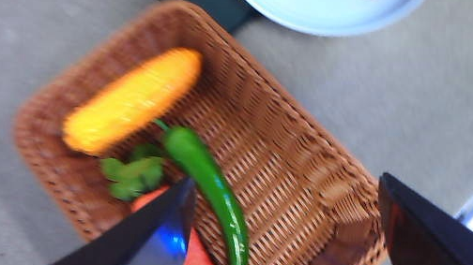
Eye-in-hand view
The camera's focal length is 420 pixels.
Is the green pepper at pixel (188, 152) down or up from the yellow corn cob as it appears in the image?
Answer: down
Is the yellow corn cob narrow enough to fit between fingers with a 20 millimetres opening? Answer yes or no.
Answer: no
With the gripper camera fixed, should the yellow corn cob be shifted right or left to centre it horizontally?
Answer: right
